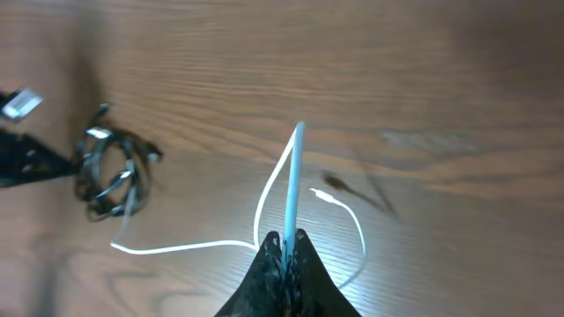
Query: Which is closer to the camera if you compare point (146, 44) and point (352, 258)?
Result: That's point (352, 258).
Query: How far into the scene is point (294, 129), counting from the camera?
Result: Estimated at 12.8 inches.
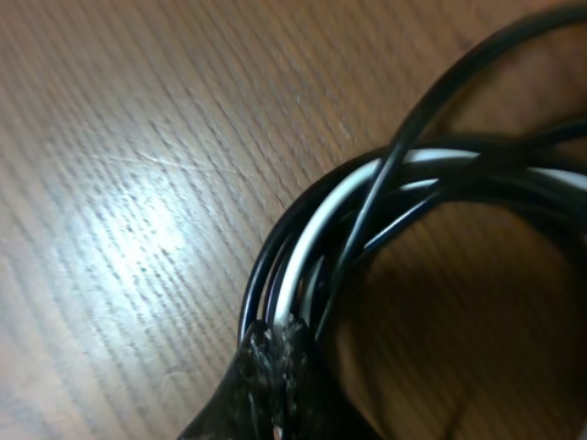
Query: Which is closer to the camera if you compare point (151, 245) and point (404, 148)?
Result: That's point (404, 148).
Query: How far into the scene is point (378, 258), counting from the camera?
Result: Estimated at 4.3 inches.
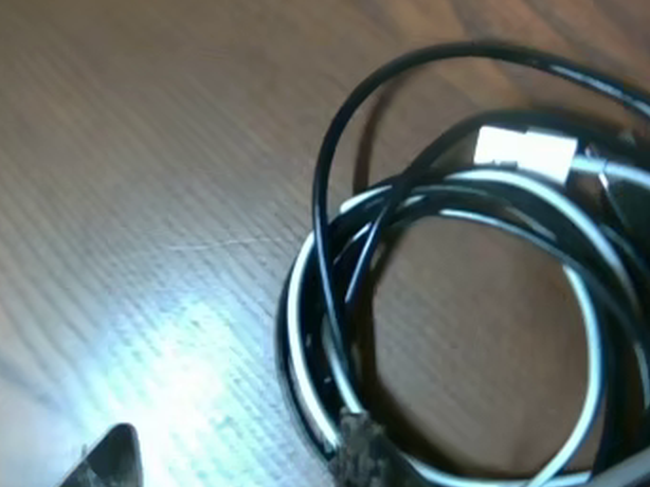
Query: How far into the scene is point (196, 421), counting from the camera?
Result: Estimated at 8.5 inches.
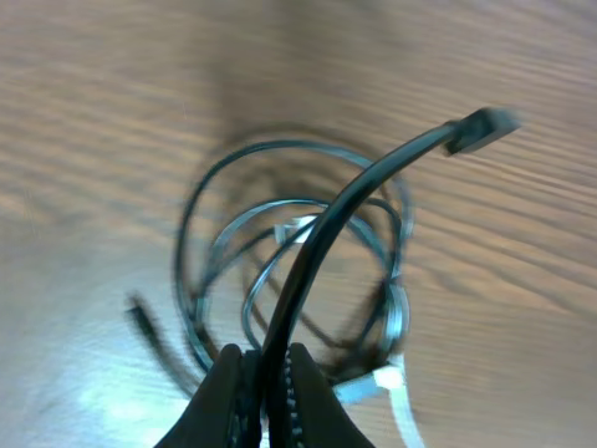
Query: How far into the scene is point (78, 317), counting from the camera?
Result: Estimated at 9.0 inches.
